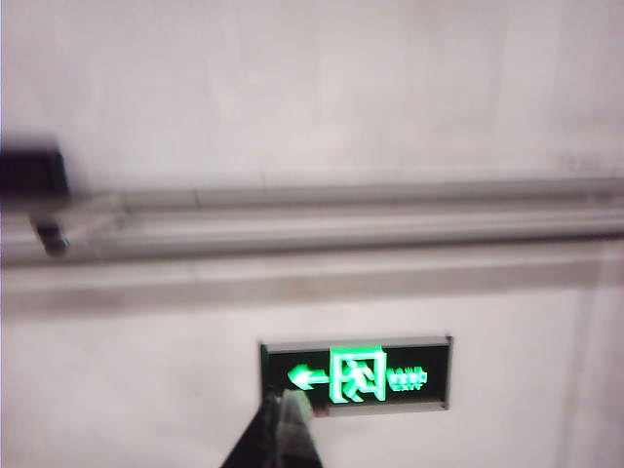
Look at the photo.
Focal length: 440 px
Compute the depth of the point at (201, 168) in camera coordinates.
~17.5 inches
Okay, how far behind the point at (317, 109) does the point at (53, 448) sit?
~5.5 inches
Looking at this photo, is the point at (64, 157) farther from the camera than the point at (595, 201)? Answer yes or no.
No
